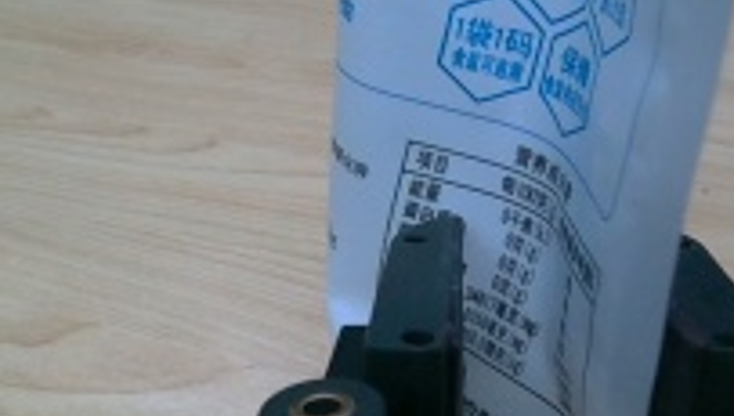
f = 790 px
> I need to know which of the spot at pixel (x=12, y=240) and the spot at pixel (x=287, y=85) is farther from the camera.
The spot at pixel (x=287, y=85).
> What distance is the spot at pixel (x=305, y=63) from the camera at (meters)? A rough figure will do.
0.36 m.
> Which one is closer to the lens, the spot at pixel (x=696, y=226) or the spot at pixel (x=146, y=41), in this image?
The spot at pixel (x=696, y=226).
